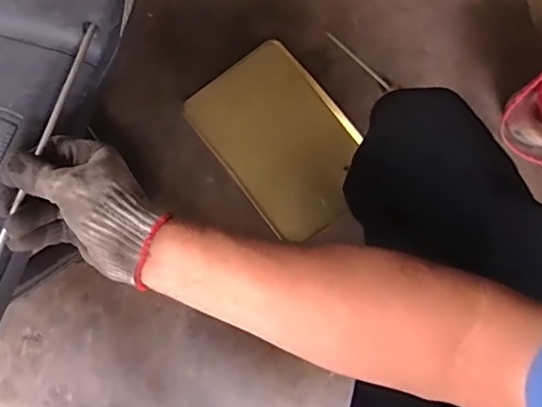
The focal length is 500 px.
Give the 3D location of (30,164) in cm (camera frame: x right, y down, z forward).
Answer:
(-18.0, -2.9, 35.0)

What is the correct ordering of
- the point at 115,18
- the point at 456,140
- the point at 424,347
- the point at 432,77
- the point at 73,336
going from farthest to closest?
the point at 432,77
the point at 73,336
the point at 456,140
the point at 115,18
the point at 424,347

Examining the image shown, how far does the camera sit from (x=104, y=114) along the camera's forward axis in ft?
2.60

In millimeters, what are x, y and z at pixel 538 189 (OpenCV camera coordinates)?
(447, -30, 938)

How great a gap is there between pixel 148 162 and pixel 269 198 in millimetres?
210

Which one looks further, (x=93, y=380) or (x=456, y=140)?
(x=93, y=380)

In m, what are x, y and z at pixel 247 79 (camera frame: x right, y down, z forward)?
(-0.041, -0.212, 0.835)

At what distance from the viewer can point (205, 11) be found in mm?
848

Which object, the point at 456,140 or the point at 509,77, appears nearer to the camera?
the point at 456,140

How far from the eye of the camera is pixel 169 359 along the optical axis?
32.03 inches

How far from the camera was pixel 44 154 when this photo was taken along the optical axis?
0.37m

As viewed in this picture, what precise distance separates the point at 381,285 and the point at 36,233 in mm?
257

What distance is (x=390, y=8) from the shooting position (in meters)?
0.90

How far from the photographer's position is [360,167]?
0.59 metres

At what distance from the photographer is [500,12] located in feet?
3.04

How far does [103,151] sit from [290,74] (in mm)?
540

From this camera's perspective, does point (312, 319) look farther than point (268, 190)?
No

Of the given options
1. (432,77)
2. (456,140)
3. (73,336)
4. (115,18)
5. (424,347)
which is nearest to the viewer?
(424,347)

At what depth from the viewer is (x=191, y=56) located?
0.84 meters

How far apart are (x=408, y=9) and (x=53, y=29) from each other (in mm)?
700

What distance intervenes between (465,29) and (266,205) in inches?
18.72

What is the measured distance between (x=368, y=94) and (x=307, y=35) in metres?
0.15

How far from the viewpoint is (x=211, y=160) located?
0.83 metres
